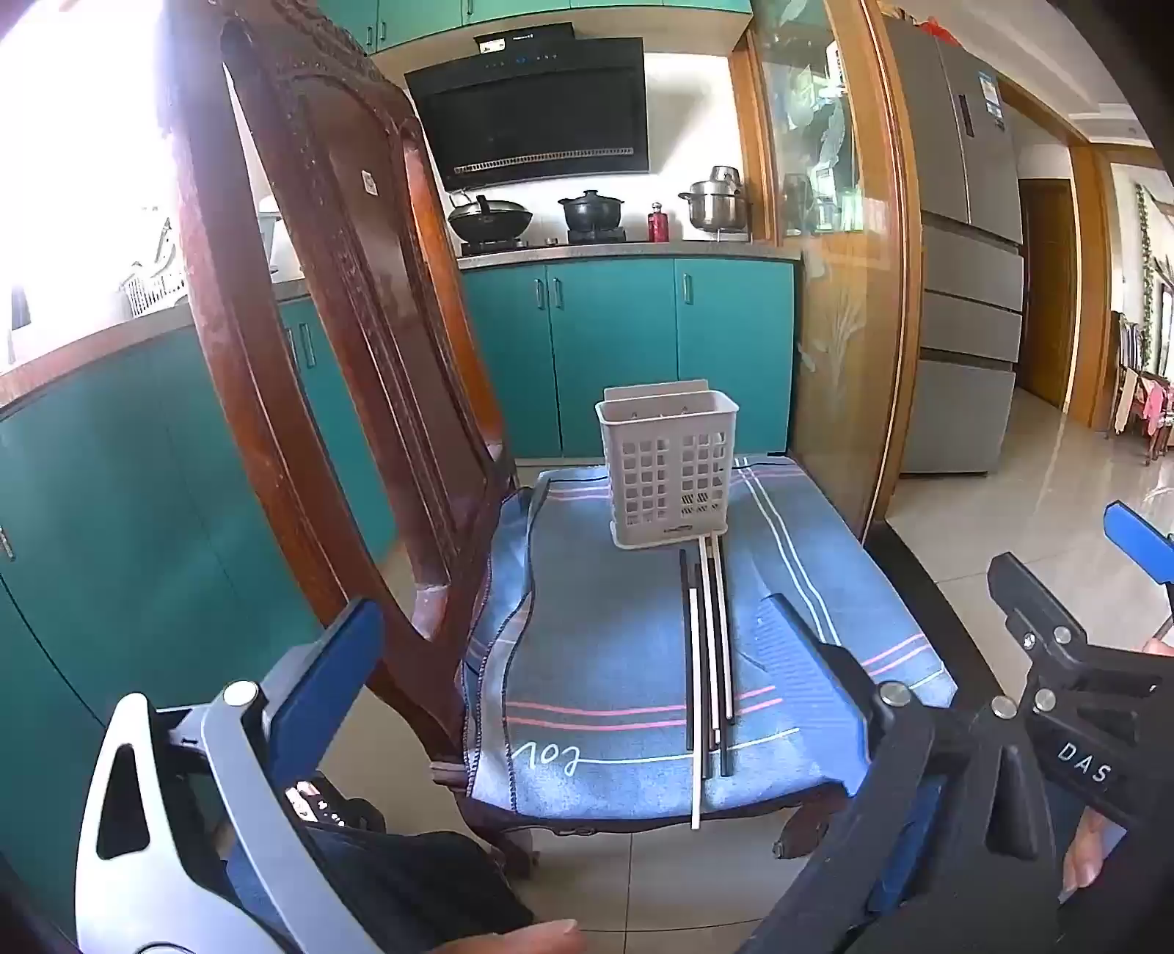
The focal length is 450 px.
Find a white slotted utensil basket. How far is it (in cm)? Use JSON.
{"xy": [666, 435], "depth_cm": 44.5}
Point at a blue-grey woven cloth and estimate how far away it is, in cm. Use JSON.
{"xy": [577, 667], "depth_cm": 35.1}
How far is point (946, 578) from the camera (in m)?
0.887
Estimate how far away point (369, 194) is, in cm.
28.9
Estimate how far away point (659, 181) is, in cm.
156.3
